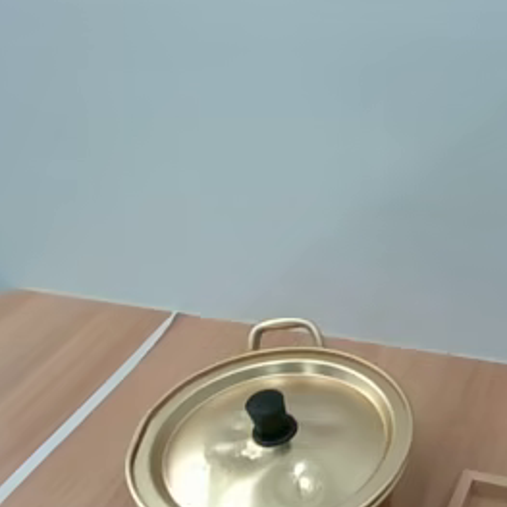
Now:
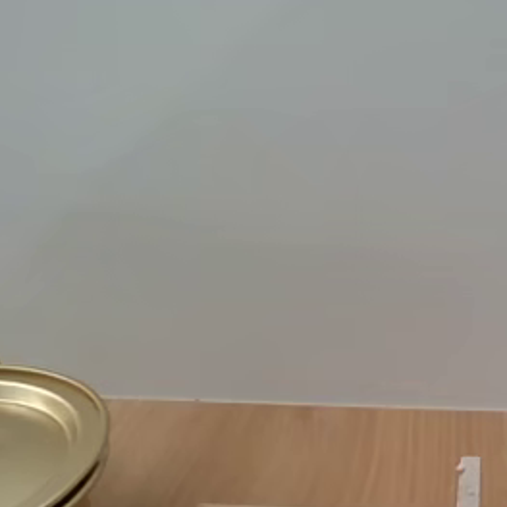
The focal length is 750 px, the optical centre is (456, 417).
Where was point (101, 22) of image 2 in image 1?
[411, 68]
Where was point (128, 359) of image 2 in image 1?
[399, 317]
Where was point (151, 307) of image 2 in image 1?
[422, 282]
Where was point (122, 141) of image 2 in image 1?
[416, 159]
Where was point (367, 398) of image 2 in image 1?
out of view
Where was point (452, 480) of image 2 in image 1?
out of view
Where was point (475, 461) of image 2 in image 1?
out of view
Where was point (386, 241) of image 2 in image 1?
out of view
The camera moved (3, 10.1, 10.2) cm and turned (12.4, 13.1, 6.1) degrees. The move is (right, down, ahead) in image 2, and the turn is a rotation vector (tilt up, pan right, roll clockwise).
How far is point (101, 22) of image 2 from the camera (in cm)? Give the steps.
In image 1: (411, 68)
Lens distortion: too large to triangulate
Estimated depth ≈ 39.0 cm
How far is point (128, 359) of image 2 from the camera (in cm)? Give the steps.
In image 1: (399, 317)
Lens distortion: small
Corrected for the turn = (399, 317) rotated by (-12.4, -13.1, -6.1) degrees = (219, 496)
Shift in y = 496 - 359 = 137 px
Pixels from centre = 496 - 417 = 79 px
Depth = (focal length × move down - pixels from centre × move ahead) / shift = (750 × 10.1 - 79 × 10.2) / 137 = (7575 - 805.8) / 137 = 6769.2 / 137 = 49.4 cm
